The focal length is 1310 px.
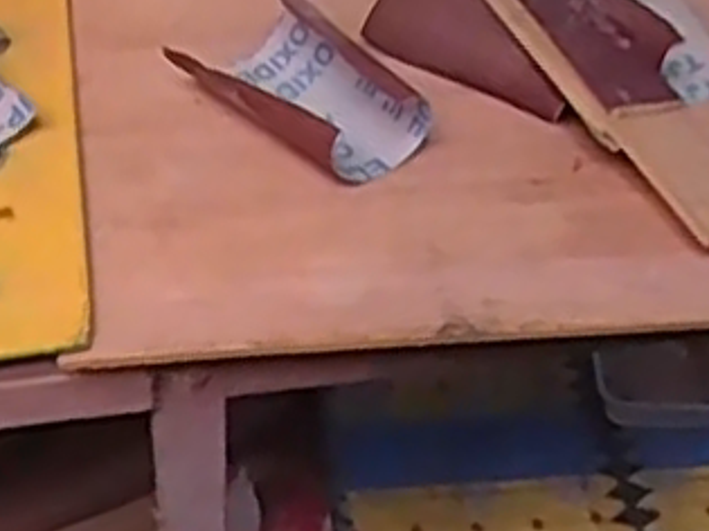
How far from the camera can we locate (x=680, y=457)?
0.923 m

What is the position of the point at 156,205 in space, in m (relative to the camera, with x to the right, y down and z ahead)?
(-0.083, -0.025, 0.550)

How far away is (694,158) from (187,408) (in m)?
0.240

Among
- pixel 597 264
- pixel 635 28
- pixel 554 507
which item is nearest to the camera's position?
pixel 597 264

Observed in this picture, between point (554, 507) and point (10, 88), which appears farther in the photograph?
point (554, 507)

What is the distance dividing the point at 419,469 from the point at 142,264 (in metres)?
0.435

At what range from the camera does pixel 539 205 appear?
56.0 centimetres

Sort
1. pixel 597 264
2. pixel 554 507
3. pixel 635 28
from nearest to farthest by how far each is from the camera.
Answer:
pixel 597 264 < pixel 635 28 < pixel 554 507

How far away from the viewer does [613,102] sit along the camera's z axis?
0.567 m

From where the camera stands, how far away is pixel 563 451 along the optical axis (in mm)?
911

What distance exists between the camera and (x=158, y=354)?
0.493 meters

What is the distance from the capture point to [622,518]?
34.93 inches

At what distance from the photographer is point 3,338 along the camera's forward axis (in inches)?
19.22

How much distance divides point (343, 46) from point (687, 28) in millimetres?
165

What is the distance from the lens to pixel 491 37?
602 millimetres

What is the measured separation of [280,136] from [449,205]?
7.8 cm

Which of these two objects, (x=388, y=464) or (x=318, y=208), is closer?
(x=318, y=208)

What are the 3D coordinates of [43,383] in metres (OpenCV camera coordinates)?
(-0.119, 0.045, 0.498)

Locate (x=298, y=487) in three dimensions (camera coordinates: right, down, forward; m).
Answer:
(-0.039, 0.154, 0.901)

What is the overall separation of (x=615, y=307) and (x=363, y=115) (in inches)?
5.54

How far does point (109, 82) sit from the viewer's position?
60.0 cm

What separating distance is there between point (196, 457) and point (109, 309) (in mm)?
95
